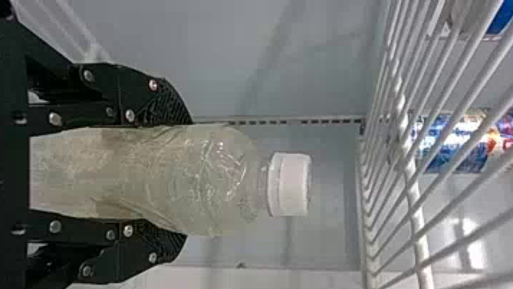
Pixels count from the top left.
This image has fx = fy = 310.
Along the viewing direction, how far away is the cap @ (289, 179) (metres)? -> 0.140
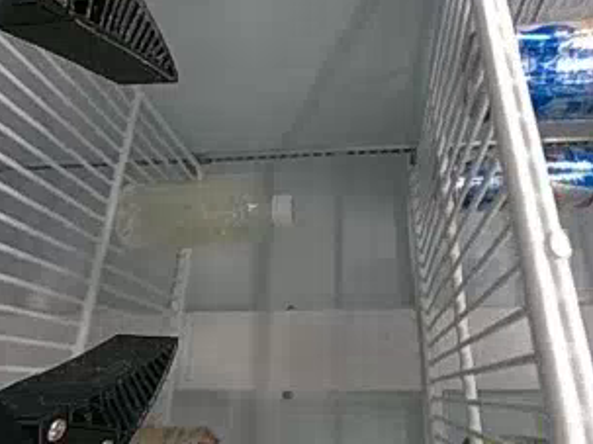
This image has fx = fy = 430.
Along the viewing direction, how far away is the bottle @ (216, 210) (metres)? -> 0.358
